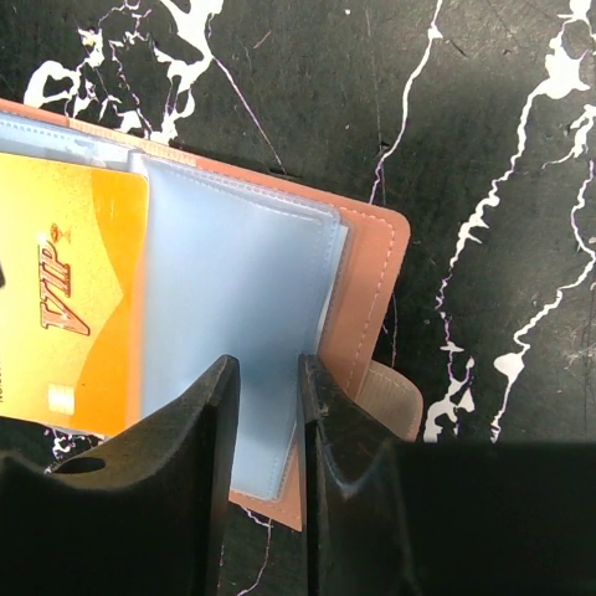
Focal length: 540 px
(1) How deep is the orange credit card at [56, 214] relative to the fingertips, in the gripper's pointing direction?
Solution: Approximately 3.3 cm.
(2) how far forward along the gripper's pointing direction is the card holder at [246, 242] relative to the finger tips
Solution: Approximately 2.1 cm.
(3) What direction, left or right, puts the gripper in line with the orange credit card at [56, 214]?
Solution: Left.
